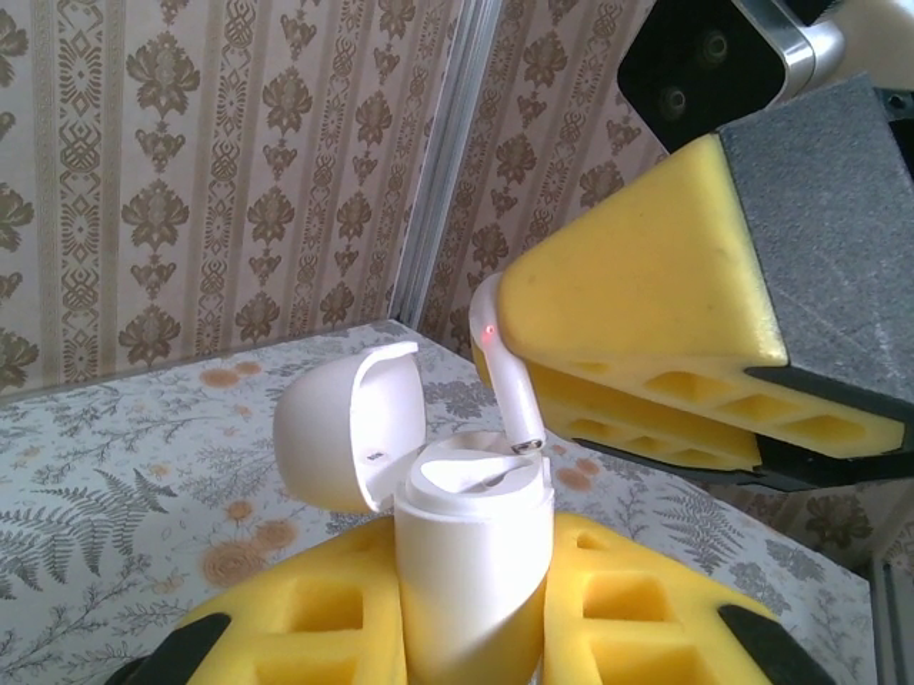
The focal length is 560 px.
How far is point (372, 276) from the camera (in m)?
0.884
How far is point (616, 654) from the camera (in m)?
0.057
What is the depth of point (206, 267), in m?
0.638
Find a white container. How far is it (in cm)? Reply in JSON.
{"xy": [471, 500], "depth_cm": 6.5}
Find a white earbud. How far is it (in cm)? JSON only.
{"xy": [511, 386], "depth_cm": 8.5}
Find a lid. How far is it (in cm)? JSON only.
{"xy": [350, 420], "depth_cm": 6.5}
